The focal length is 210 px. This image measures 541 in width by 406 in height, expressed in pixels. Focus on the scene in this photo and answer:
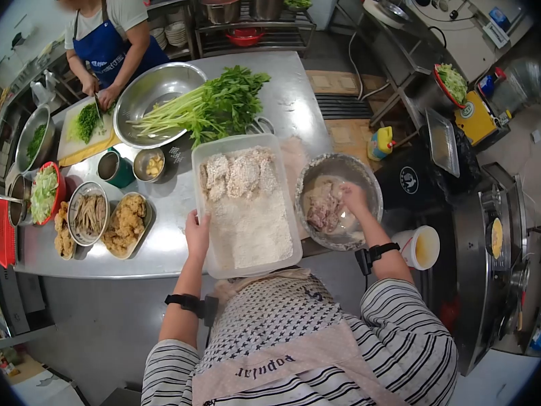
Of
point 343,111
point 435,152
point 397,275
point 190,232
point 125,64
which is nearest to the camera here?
point 397,275

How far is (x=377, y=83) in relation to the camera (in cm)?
181.6

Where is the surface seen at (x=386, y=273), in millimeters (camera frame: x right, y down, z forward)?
(258, 159, 394)

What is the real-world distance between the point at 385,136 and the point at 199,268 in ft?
4.880

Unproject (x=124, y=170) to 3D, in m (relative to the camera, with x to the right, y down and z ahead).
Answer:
(-0.482, -0.104, 0.560)

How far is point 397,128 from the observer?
1650 mm

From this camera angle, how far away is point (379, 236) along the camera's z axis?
1.480 ft

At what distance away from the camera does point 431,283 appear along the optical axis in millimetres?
1297

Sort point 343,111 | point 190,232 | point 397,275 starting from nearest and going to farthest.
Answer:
1. point 397,275
2. point 190,232
3. point 343,111

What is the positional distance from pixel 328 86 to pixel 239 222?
1.686 metres

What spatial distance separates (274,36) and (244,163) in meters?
1.818

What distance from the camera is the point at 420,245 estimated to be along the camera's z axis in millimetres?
1148

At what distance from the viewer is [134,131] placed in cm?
60.1

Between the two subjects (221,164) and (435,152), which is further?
(435,152)

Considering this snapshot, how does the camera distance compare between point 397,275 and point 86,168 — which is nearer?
point 397,275

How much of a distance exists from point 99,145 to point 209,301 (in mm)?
722

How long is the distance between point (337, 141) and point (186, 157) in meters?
1.286

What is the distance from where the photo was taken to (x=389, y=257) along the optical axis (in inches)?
16.26

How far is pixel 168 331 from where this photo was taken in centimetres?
31.0

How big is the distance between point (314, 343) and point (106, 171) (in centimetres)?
70.9

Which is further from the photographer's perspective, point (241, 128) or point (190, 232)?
point (241, 128)

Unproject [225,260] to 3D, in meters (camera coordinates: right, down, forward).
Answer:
(-0.129, 0.165, 0.573)

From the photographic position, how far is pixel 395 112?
1.562m
